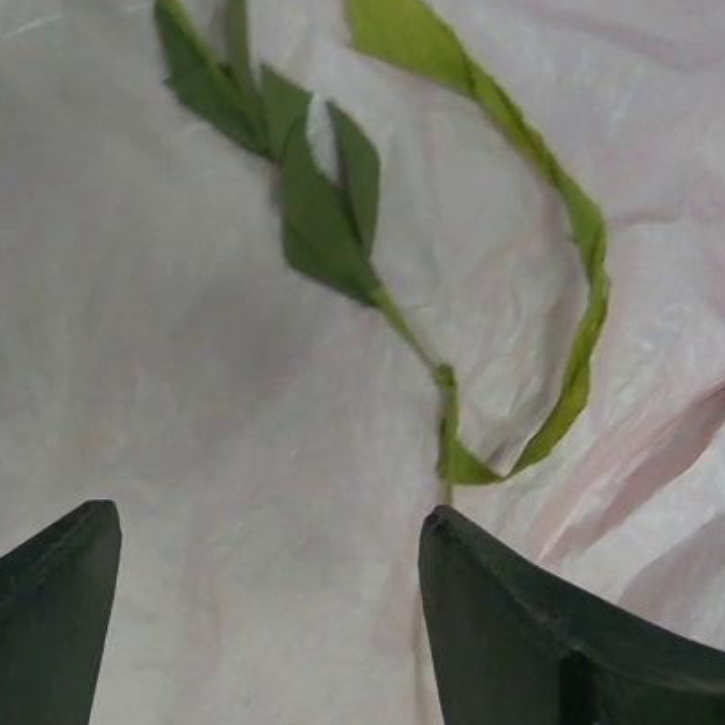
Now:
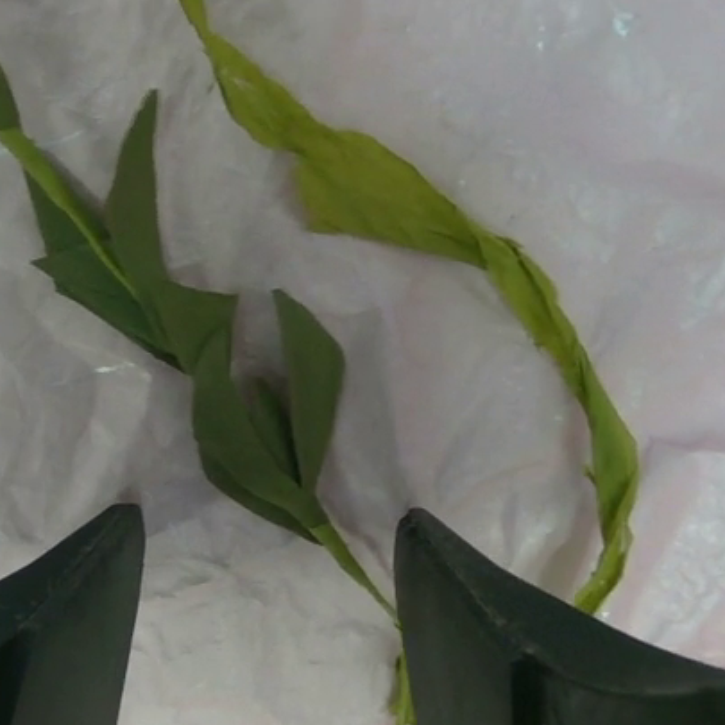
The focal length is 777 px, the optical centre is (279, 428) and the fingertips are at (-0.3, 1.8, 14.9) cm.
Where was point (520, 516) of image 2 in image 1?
[521, 279]
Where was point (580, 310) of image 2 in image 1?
[539, 121]
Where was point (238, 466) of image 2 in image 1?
[317, 236]
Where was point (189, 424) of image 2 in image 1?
[274, 207]
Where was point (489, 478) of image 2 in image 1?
[495, 251]
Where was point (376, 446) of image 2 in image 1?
[410, 224]
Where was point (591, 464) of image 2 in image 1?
[572, 233]
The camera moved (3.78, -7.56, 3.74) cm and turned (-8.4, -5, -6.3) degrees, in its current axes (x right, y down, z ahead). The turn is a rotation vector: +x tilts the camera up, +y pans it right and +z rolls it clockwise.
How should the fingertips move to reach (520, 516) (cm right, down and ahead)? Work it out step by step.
Match in image 1: (521, 279)
Lens distortion: small
With the camera's turn undone = (521, 279) rotated by (8.4, 5, 6.3) degrees = (631, 183)
Disparity in y = 183 - 516 = -333 px
Pixels from centre = 183 - 428 = -245 px
Depth = (focal length × move down - pixels from centre × move ahead) / disparity = (777 × (-7.56) - (-245) × 3.74) / (-333) = (-5874.12 - (-916.3)) / (-333) = -4957.82 / (-333) = 14.9 cm
Right of the camera = (x - centre x) × depth / focal length = (520 - 279) × 14.9 / 777 = 4.6 cm
Down from the camera = (y - centre y) × depth / focal length = (516 - 428) × 14.9 / 777 = 1.7 cm
From the fingertips = (right, down, depth) - fingertips = (4.6, 1.7, 14.9) - (-0.3, 1.8, 14.9) = (4.9, -0.1, 0.0) cm
Between the fingers? maybe
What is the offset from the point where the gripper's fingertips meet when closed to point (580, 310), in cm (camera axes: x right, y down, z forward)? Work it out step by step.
Match in image 1: (539, 121)
Lens distortion: small
With the camera's turn undone = (539, 121) rotated by (8.4, 5, 6.3) degrees = (682, 4)
Disparity in y = 4 - 310 = -306 px
Pixels from centre = 4 - 428 = -424 px
Depth = (focal length × move down - pixels from centre × move ahead) / disparity = (777 × (-7.56) - (-424) × 3.74) / (-306) = (-5874.12 - (-1585.76)) / (-306) = -4288.36 / (-306) = 14.0 cm
Right of the camera = (x - centre x) × depth / focal length = (580 - 279) × 14.0 / 777 = 5.4 cm
Down from the camera = (y - centre y) × depth / focal length = (310 - 428) × 14.0 / 777 = -2.1 cm
From the fingertips = (right, down, depth) - fingertips = (5.4, -2.1, 14.0) - (-0.3, 1.8, 14.9) = (5.7, -3.9, -0.9) cm
Between the fingers? no
